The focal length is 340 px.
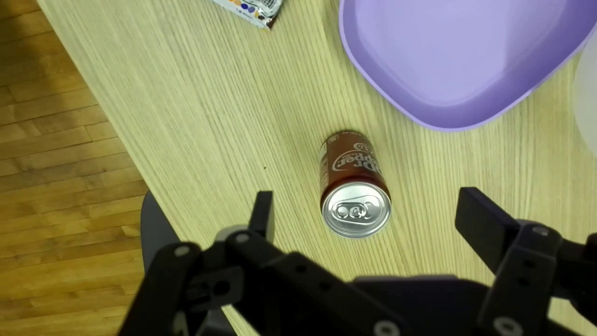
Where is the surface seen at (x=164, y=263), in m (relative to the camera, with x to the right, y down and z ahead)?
(-0.040, 0.029, 0.099)

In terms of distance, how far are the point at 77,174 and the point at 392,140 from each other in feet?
4.155

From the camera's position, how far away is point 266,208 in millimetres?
138

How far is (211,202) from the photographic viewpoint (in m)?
0.392

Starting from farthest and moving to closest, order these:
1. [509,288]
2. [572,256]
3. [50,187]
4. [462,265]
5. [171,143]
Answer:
[50,187], [462,265], [171,143], [572,256], [509,288]

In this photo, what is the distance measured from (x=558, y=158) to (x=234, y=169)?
0.340 meters

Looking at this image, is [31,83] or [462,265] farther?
[31,83]

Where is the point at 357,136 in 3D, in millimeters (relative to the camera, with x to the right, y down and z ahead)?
(54, -26, 330)

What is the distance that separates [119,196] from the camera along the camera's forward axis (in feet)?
4.167

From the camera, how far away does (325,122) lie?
0.344m

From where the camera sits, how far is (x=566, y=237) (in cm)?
39.7

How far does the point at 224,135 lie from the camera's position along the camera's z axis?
354 millimetres

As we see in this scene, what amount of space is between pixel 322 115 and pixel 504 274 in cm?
26.9

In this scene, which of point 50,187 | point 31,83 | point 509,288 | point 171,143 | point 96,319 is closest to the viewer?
point 509,288

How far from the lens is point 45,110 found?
1126 millimetres

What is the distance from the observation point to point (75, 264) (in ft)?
4.722

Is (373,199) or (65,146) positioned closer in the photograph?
(373,199)

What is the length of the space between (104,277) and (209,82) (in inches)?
58.39

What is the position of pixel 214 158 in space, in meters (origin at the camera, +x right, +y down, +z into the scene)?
(-0.094, -0.006, 0.366)

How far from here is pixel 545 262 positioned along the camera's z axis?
9.0cm

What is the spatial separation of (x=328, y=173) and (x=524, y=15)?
8.47 inches

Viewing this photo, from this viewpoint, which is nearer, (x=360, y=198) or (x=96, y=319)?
(x=360, y=198)

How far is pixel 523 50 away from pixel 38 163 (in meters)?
1.464
